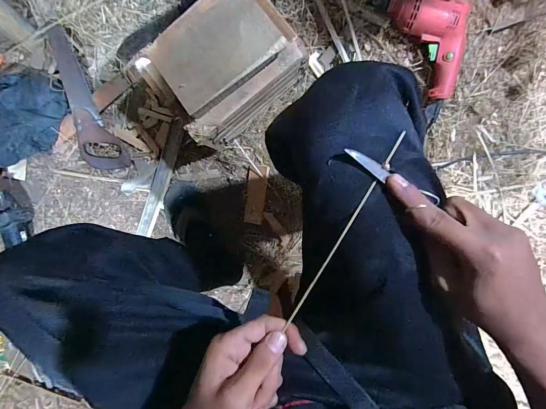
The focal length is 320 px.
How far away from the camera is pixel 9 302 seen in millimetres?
344

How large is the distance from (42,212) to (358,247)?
864 millimetres

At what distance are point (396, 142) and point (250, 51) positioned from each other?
37.3 centimetres

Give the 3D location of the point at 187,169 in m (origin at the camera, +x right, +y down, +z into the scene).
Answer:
(-0.213, -0.086, 0.788)

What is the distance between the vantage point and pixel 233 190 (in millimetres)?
802

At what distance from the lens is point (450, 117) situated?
69.1 cm

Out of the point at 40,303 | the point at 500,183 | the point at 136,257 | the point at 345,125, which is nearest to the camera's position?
the point at 345,125

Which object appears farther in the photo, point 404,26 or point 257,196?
point 257,196

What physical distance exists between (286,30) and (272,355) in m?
0.53

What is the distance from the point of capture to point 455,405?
320 millimetres

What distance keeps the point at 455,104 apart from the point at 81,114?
2.773 feet

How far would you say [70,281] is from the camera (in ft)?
1.18

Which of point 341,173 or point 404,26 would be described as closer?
point 341,173

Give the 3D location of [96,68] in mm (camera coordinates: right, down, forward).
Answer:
(-422, -325, 759)

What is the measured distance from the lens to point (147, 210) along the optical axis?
0.81 meters

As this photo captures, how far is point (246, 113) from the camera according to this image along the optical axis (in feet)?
2.08

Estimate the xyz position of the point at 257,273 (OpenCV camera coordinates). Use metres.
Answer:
(-0.041, 0.174, 0.809)

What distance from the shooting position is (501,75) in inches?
26.45

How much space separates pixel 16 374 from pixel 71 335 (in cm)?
78.3

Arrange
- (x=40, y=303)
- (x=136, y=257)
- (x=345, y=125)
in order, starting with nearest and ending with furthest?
(x=345, y=125) → (x=40, y=303) → (x=136, y=257)

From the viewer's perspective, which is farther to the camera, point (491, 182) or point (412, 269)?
point (491, 182)

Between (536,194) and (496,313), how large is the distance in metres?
0.63

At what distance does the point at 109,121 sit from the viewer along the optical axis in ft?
2.53
